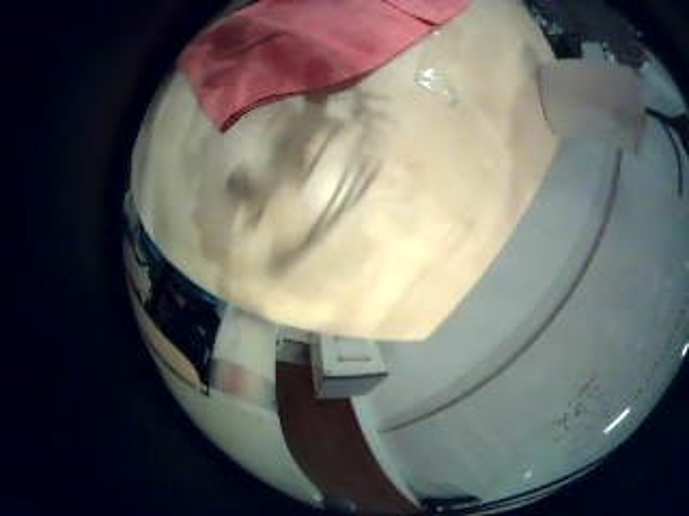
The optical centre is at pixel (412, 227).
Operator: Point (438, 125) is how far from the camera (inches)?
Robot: Roughly 6.0 inches.
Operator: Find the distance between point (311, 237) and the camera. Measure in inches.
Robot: Around 5.7 inches.
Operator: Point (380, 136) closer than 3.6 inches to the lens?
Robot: no
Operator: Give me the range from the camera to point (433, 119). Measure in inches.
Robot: Its depth is about 5.8 inches.
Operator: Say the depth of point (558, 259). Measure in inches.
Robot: About 20.1 inches from the camera.
